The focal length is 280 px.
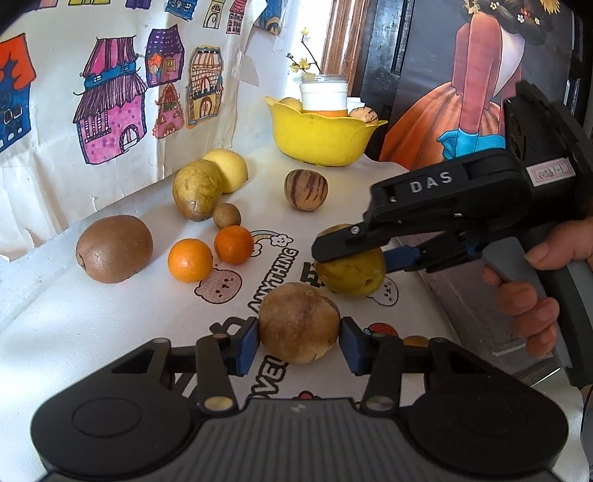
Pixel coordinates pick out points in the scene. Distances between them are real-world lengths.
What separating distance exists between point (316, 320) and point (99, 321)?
146mm

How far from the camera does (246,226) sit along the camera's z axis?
10.77 inches

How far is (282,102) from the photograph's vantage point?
0.432m

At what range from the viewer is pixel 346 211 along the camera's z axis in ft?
1.100

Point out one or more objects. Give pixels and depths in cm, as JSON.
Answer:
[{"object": "large greenish-yellow fruit", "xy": [196, 189], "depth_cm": 24.3}, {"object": "lemon", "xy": [229, 170], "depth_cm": 29.6}, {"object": "round tan fruit", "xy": [298, 322], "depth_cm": 13.3}, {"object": "yellow bowl", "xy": [318, 139], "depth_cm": 40.0}, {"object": "table", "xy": [92, 333], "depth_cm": 13.8}, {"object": "tiny brown round fruit", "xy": [227, 215], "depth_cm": 24.9}]

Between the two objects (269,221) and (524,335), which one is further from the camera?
(269,221)

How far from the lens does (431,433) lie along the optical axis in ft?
0.147

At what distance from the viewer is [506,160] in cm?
9.9

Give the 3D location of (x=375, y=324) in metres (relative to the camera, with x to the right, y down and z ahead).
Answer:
(0.057, 0.051, 0.194)

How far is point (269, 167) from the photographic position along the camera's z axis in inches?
16.35

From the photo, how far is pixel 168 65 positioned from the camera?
198 millimetres

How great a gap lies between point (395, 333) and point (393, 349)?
0.365ft

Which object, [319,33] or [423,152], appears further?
[423,152]

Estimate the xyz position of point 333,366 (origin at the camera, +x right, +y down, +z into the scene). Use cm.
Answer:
(2.1, 6.8, 16.0)

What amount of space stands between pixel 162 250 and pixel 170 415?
0.195m

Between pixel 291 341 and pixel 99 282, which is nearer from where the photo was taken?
pixel 291 341

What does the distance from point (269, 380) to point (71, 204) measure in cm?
19.2

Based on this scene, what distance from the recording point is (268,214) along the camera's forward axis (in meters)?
0.299
